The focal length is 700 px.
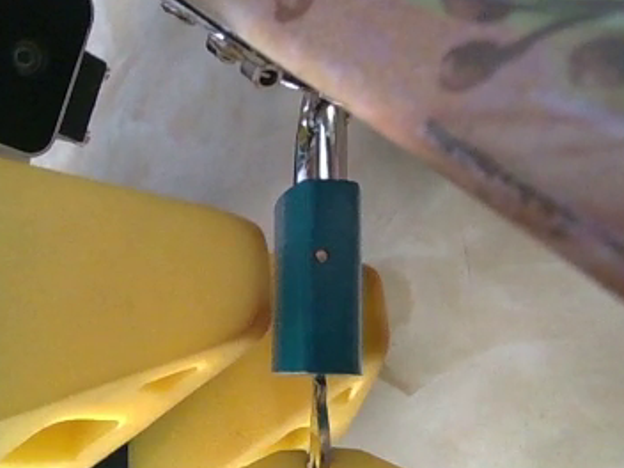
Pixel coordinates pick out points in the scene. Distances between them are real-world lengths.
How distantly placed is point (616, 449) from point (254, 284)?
0.226 feet

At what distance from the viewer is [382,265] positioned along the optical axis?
0.159 meters

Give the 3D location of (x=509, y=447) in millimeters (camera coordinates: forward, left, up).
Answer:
(126, -36, -39)

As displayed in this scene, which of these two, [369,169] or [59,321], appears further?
[369,169]

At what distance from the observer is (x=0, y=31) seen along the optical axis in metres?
0.147

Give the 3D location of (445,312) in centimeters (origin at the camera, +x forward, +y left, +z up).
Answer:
(14.3, -2.7, -1.6)

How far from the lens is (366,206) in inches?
6.55

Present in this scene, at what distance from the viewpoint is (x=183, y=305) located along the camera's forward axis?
0.256 ft

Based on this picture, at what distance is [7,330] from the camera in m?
0.072

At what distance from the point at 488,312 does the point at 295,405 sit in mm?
47

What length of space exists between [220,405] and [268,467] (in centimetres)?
3.3

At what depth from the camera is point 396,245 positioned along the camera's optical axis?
0.513 ft

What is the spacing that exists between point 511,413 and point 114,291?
0.081 meters

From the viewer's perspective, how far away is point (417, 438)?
142mm

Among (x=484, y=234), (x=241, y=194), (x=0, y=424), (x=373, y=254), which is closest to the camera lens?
(x=0, y=424)

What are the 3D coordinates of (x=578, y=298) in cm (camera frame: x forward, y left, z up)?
(12.1, -4.6, -1.1)

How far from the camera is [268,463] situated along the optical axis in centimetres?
8.6

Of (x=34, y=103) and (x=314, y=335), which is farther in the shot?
(x=34, y=103)

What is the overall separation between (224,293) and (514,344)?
6.9 centimetres

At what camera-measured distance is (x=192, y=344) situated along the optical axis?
0.077 m

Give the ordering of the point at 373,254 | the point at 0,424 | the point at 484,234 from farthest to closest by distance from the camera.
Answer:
the point at 373,254 > the point at 484,234 > the point at 0,424
